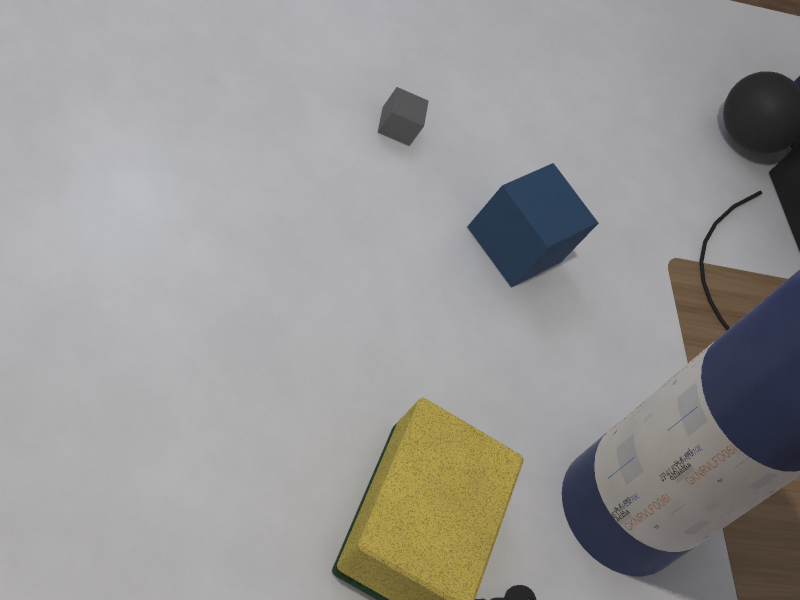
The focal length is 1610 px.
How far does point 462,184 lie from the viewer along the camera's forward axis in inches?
43.68

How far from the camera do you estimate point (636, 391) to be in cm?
108.1

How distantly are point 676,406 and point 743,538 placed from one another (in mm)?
187

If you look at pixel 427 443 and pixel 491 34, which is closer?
pixel 427 443

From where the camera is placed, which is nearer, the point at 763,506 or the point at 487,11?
the point at 763,506

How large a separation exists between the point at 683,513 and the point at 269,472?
240mm

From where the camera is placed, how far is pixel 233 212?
1011 mm

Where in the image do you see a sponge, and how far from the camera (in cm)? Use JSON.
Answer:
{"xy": [429, 510], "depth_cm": 91.1}

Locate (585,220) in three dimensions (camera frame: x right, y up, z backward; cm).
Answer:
(12.3, 5.3, -106.8)

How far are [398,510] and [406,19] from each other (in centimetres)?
41.9

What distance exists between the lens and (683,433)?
902 millimetres

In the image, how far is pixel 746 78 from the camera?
123.4cm

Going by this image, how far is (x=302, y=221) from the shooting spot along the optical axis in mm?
1031

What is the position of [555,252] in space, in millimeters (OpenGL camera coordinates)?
(103, 31, -1069)

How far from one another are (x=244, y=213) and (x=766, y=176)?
455 mm

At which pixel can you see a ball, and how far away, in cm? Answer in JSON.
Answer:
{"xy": [763, 112], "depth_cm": 121.3}

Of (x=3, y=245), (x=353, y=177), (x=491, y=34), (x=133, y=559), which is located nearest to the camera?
(x=133, y=559)

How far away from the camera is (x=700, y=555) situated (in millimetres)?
1032

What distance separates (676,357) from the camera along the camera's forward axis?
1.113 metres
